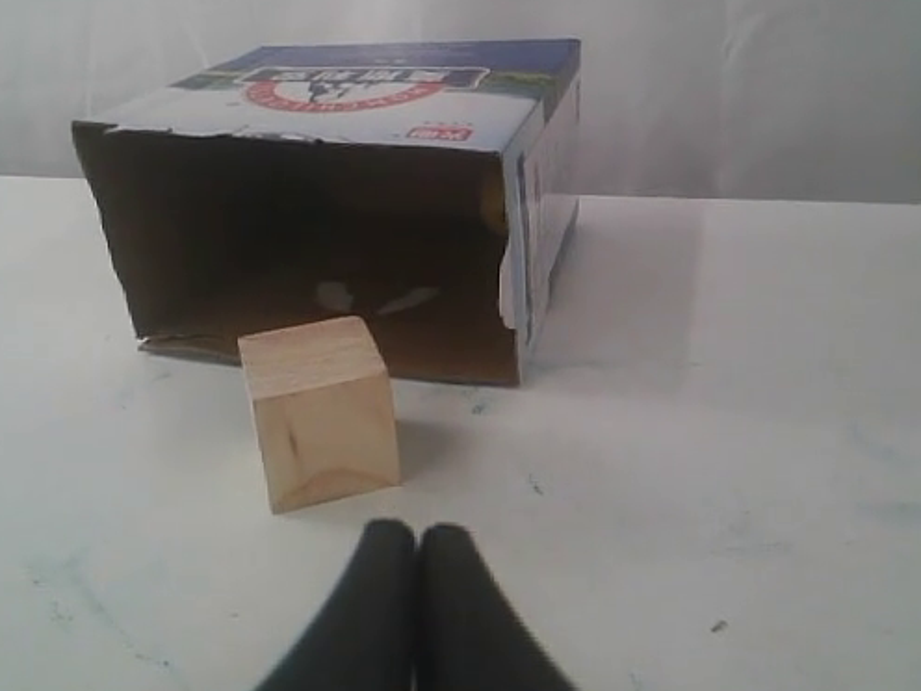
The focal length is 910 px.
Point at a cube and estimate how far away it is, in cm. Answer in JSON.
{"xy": [318, 383], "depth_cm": 38.7}
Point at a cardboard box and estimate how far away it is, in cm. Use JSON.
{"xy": [385, 184], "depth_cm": 45.7}
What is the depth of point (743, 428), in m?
0.436
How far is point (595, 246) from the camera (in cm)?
63.1
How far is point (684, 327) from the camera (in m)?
0.524
